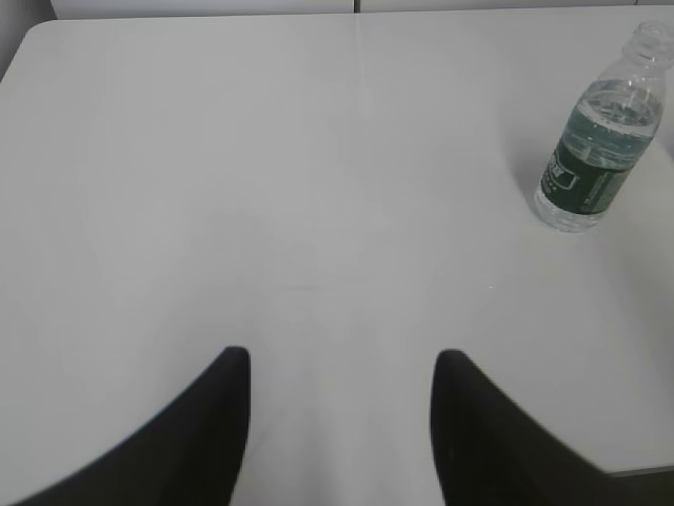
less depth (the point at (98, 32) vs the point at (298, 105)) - The point at (298, 105).
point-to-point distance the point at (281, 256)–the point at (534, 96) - 0.352 m.
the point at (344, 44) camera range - 0.649 m.
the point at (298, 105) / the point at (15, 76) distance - 0.328 m.
